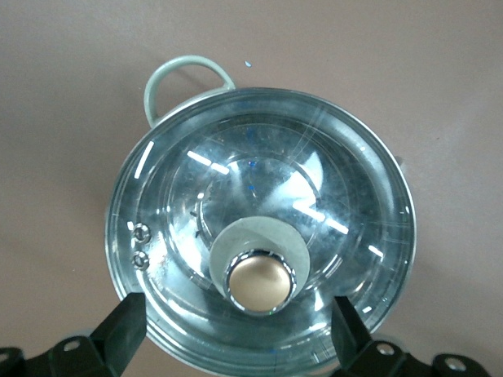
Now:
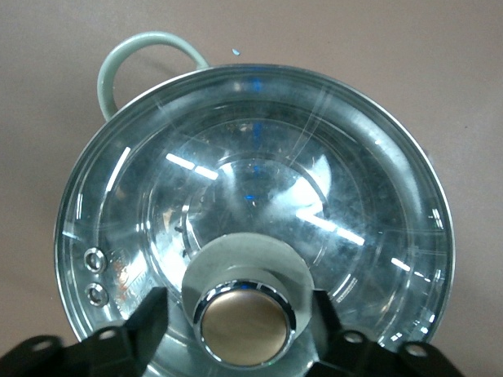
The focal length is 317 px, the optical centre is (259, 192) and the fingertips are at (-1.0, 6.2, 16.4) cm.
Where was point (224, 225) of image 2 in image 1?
[232, 212]
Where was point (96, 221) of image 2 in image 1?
[136, 204]
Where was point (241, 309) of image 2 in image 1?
[259, 270]
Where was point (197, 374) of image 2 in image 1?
[215, 333]
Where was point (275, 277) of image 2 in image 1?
[282, 248]
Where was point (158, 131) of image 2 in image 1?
[189, 135]
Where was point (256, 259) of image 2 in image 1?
[268, 236]
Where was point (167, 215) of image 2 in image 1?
[184, 201]
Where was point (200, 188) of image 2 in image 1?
[212, 181]
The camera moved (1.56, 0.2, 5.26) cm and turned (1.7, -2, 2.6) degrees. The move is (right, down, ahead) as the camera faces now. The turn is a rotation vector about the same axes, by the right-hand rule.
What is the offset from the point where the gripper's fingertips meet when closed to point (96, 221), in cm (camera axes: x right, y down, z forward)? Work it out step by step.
In image 1: (136, 204)
Lens distortion: small
With the camera's turn undone = (136, 204) rotated by (-1.7, 2, -2.6) degrees = (149, 218)
Shift in x = 149 - 96 = 53 px
Pixels from centre = 149 - 259 = -110 px
Depth = (focal length * move right - pixels from centre * move ahead) / shift = (317 * 1.56 - (-110) * 5.26) / 53 = (494.52 - (-578.6)) / 53 = 1073.12 / 53 = 20.2 cm
Right of the camera = (x - centre x) * depth / focal length = (96 - 259) * 20.2 / 317 = -10.4 cm
Down from the camera = (y - centre y) * depth / focal length = (221 - 192) * 20.2 / 317 = 1.8 cm
Offset = (right, down, depth) - fingertips = (-10.4, 1.8, 20.2) - (-1.0, 6.2, 16.4) = (-9.4, -4.4, 3.8) cm
If I closed now, would that point be between the fingertips? no
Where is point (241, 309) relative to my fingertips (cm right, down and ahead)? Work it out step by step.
In image 1: (259, 270)
Lens distortion: small
With the camera's turn undone = (259, 270) rotated by (-1.7, 2, -2.6) degrees = (274, 280)
Shift in x = 274 - 241 = 33 px
Pixels from centre = 274 - 259 = 15 px
Depth = (focal length * move right - pixels from centre * move ahead) / shift = (317 * 1.56 - 15 * 5.26) / 33 = (494.52 - 78.9) / 33 = 415.62 / 33 = 12.6 cm
Right of the camera = (x - centre x) * depth / focal length = (241 - 259) * 12.6 / 317 = -0.7 cm
Down from the camera = (y - centre y) * depth / focal length = (309 - 192) * 12.6 / 317 = 4.7 cm
Offset = (right, down, depth) - fingertips = (-0.7, 4.7, 12.6) - (-1.0, 6.2, 16.4) = (0.3, -1.5, -3.8) cm
If I closed now, would that point be between the fingertips? no
